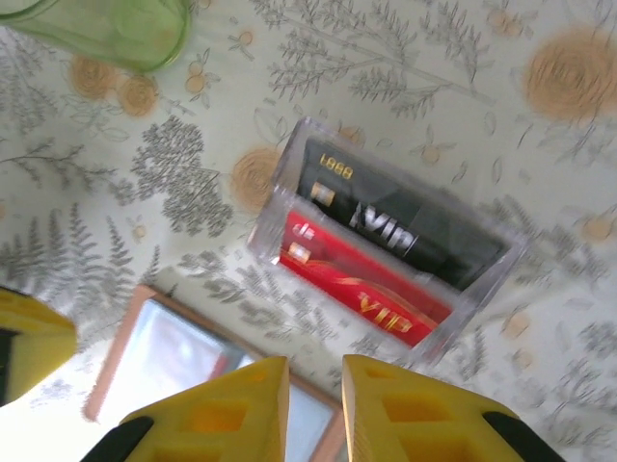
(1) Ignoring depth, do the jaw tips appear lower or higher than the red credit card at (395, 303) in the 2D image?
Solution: In the 2D image, the jaw tips appear lower than the red credit card at (395, 303).
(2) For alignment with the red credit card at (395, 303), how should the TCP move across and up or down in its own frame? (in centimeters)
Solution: The gripper should go 4.0cm right and 3.5cm down.
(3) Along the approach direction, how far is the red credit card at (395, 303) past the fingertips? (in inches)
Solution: Still 3.1in.
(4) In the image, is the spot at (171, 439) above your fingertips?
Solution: No.
